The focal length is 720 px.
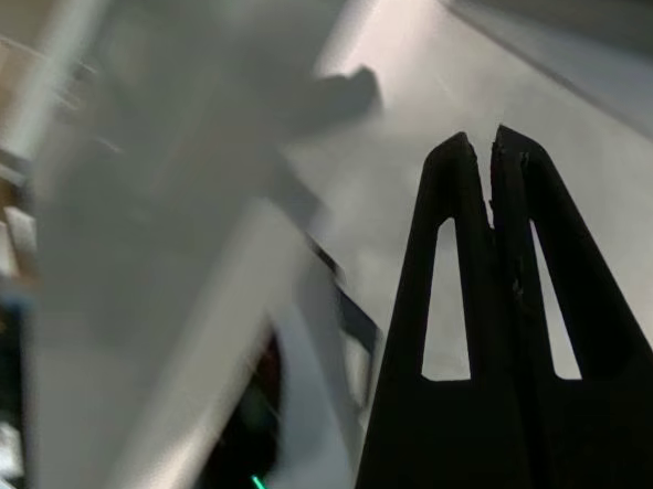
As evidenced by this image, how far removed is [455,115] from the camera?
42.82 inches

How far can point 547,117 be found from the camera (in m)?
1.144

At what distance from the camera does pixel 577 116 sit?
3.816ft

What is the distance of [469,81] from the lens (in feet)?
3.504
